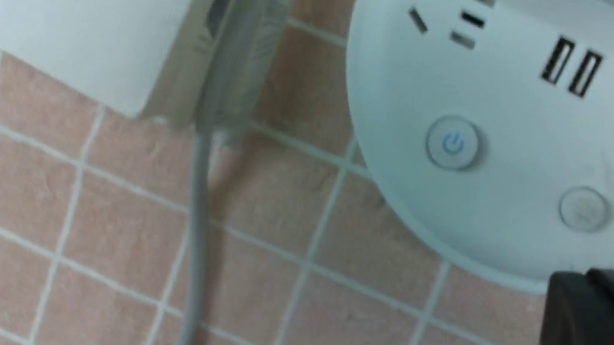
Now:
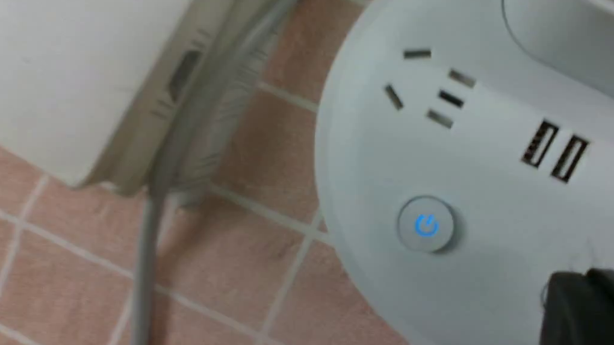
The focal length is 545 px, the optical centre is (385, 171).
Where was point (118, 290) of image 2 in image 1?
[173, 223]
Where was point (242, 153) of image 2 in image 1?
[278, 92]
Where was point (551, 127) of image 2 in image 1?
[567, 44]
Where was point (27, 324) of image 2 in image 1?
[94, 258]
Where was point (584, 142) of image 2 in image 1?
[599, 57]
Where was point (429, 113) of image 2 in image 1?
[452, 35]
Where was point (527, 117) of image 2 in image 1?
[544, 35]
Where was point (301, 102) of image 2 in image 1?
[329, 37]
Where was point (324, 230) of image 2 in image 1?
[358, 161]
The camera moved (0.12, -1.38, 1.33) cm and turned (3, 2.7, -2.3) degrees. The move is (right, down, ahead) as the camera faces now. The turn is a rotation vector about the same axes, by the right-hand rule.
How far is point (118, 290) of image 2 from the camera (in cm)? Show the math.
Same point in image 1: (173, 223)
Lens distortion: small
With the camera's turn undone = (173, 223) rotated by (-3, -2.7, 2.3) degrees = (139, 244)
Disparity in y = 244 - 290 = -46 px
Pixels from centre = 244 - 171 = 73 px
Depth = (focal length * move down - pixels from centre * move ahead) / disparity = (545 * (-1.38) - 73 * 1.33) / (-46) = (-752.1 - 97.09) / (-46) = -849.19 / (-46) = 18.5 cm
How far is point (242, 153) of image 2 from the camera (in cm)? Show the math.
Same point in image 1: (278, 92)
Lens distortion: small
With the camera's turn undone = (278, 92) rotated by (-3, -2.7, 2.3) degrees = (255, 116)
Disparity in y = 116 - 153 = -37 px
Pixels from centre = 116 - 171 = -55 px
Depth = (focal length * move down - pixels from centre * move ahead) / disparity = (545 * (-1.38) - (-55) * 1.33) / (-37) = (-752.1 - (-73.15)) / (-37) = -678.95 / (-37) = 18.4 cm
